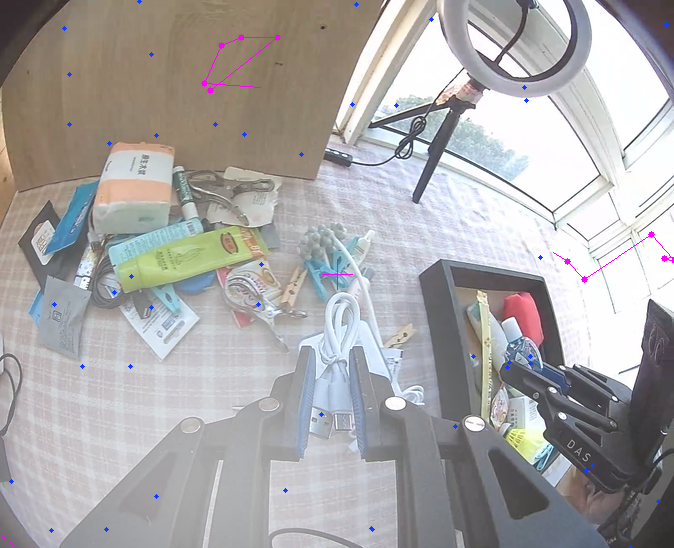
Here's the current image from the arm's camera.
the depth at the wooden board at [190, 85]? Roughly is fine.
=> 182mm
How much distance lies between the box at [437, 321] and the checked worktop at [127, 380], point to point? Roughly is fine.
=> 335mm
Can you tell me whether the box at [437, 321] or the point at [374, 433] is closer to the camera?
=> the point at [374, 433]
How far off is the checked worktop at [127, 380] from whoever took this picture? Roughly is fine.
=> 168mm
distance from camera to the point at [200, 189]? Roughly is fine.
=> 239mm
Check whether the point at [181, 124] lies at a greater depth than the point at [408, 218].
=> nope
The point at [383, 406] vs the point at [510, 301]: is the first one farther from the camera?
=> nope
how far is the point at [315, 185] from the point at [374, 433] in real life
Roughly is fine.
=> 319mm
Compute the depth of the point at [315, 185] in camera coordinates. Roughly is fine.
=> 329mm
